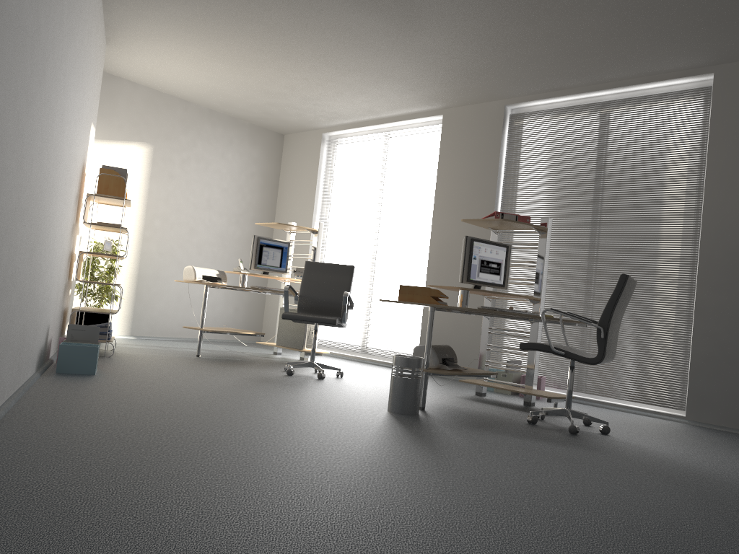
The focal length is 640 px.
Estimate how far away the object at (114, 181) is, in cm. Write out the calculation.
Edge pixels: (114, 167), (110, 196)
Real span ≈ 26.7 cm
Span in the image = √((114 − 110)² + (196 − 167)²) = 29 px
Depth = focal length × real span ÷ span in the image = 640 × 26.7 ÷ 29 = 589.2 cm
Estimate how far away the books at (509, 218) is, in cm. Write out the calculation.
Edge pixels: (483, 217), (530, 222)
Real span ≈ 39.5 cm
Span in the image = √((530 − 483)² + (222 − 217)²) = 47 px
Depth = focal length × real span ÷ span in the image = 640 × 39.5 ÷ 47 = 537.9 cm
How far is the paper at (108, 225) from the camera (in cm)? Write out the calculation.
Edge pixels: (95, 223), (121, 226)
Real span ≈ 23.9 cm
Span in the image = √((121 − 95)² + (226 − 223)²) = 26 px
Depth = focal length × real span ÷ span in the image = 640 × 23.9 ÷ 26 = 588.3 cm
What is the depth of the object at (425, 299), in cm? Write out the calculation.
Edge pixels: (398, 300), (446, 303)
Real span ≈ 34.7 cm
Span in the image = √((446 − 398)² + (303 − 300)²) = 48 px
Depth = focal length × real span ÷ span in the image = 640 × 34.7 ÷ 48 = 462.7 cm
